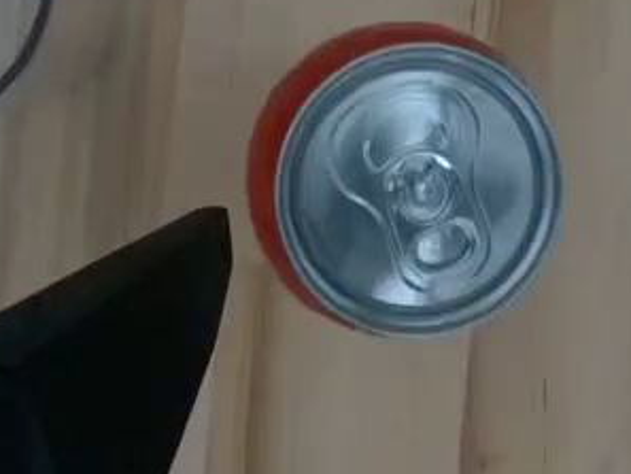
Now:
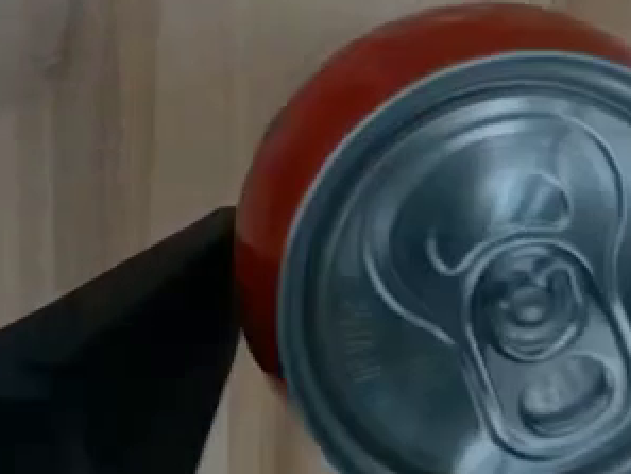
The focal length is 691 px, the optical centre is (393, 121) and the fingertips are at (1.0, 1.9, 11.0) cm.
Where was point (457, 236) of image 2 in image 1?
[381, 150]
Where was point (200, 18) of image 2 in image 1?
[217, 34]
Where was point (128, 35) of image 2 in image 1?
[158, 42]
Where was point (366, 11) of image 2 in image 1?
[338, 28]
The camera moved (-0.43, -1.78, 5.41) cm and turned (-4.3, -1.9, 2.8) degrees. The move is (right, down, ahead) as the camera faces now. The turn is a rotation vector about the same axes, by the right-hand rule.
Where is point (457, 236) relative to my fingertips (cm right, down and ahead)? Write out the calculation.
Same point in image 1: (381, 150)
Lens distortion: small
Without the rotation = (381, 150) rotated by (4.3, 1.9, -2.8) degrees = (404, 98)
Parallax in y = 98 - 236 = -138 px
Pixels from centre = 98 - 121 = -23 px
Depth = (focal length * move down - pixels from centre * move ahead) / parallax = (691 * (-1.78) - (-23) * 5.41) / (-138) = (-1229.98 - (-124.43)) / (-138) = -1105.55 / (-138) = 8.0 cm
Right of the camera = (x - centre x) * depth / focal length = (457 - 393) * 8.0 / 691 = 0.7 cm
Down from the camera = (y - centre y) * depth / focal length = (236 - 121) * 8.0 / 691 = 1.3 cm
Offset = (right, down, depth) - fingertips = (0.7, 1.3, 8.0) - (1.0, 1.9, 11.0) = (-0.3, -0.6, -3.0) cm
Between the fingers? maybe
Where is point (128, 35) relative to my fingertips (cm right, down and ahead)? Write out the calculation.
Same point in image 1: (158, 42)
Lens distortion: small
Without the rotation = (158, 42) rotated by (4.3, 1.9, -2.8) degrees = (176, 1)
Parallax in x = 176 - 128 = 48 px
Pixels from centre = 176 - 393 = -217 px
Depth = (focal length * move right - pixels from centre * move ahead) / parallax = (691 * (-0.43) - (-217) * 5.41) / 48 = (-297.13 - (-1173.97)) / 48 = 876.84 / 48 = 18.3 cm
Right of the camera = (x - centre x) * depth / focal length = (128 - 393) * 18.3 / 691 = -7.0 cm
Down from the camera = (y - centre y) * depth / focal length = (35 - 121) * 18.3 / 691 = -2.3 cm
Offset = (right, down, depth) - fingertips = (-7.0, -2.3, 18.3) - (1.0, 1.9, 11.0) = (-8.0, -4.2, 7.3) cm
Between the fingers? no
